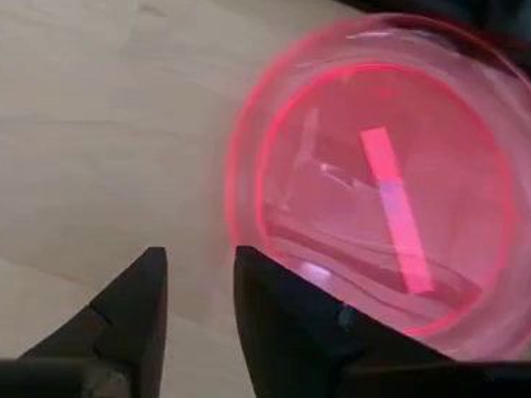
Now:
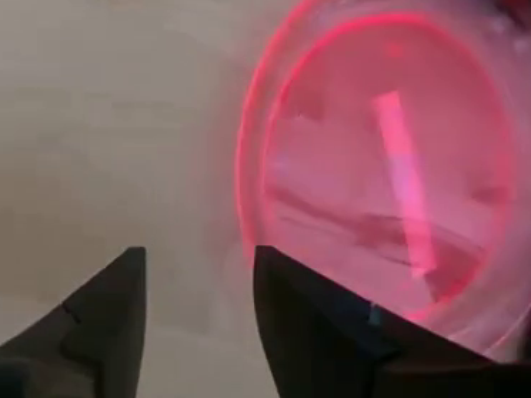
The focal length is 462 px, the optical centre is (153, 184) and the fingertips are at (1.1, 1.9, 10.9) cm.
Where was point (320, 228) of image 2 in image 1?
[315, 251]
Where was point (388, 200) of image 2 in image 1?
[381, 226]
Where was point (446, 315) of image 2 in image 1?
[444, 332]
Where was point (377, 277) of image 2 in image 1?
[373, 296]
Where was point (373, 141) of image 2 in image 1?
[362, 170]
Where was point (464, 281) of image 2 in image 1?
[464, 305]
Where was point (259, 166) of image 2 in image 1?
[255, 190]
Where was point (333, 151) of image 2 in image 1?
[324, 179]
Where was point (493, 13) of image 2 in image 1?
[467, 60]
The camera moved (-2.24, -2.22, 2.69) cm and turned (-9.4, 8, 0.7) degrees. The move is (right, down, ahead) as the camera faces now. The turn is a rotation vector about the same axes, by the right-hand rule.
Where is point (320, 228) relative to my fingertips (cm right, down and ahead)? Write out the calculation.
Same point in image 1: (315, 251)
Lens distortion: small
Without the rotation = (315, 251) rotated by (9.4, -8, -0.7) degrees = (245, 172)
Shift in x = 245 - 320 = -75 px
Pixels from centre = 245 - 153 = 92 px
Depth = (focal length × move right - pixels from centre × move ahead) / shift = (462 × (-2.24) - 92 × 2.69) / (-75) = (-1034.88 - 247.48) / (-75) = -1282.36 / (-75) = 17.1 cm
Right of the camera = (x - centre x) × depth / focal length = (320 - 153) × 17.1 / 462 = 6.2 cm
Down from the camera = (y - centre y) × depth / focal length = (228 - 184) × 17.1 / 462 = 1.6 cm
From the fingertips = (right, down, depth) - fingertips = (6.2, 1.6, 17.1) - (1.1, 1.9, 10.9) = (5.1, -0.3, 6.2) cm
Would the fingertips close on that exact spot? no
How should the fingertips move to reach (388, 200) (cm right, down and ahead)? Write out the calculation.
Same point in image 1: (381, 226)
Lens distortion: small
Without the rotation = (381, 226) rotated by (9.4, -8, -0.7) degrees = (305, 147)
Shift in x = 305 - 388 = -83 px
Pixels from centre = 305 - 153 = 152 px
Depth = (focal length × move right - pixels from centre × move ahead) / shift = (462 × (-2.24) - 152 × 2.69) / (-83) = (-1034.88 - 408.88) / (-83) = -1443.76 / (-83) = 17.4 cm
Right of the camera = (x - centre x) × depth / focal length = (388 - 153) × 17.4 / 462 = 8.9 cm
Down from the camera = (y - centre y) × depth / focal length = (200 - 184) × 17.4 / 462 = 0.6 cm
From the fingertips = (right, down, depth) - fingertips = (8.9, 0.6, 17.4) - (1.1, 1.9, 10.9) = (7.8, -1.3, 6.5) cm
Would the fingertips close on that exact spot? no
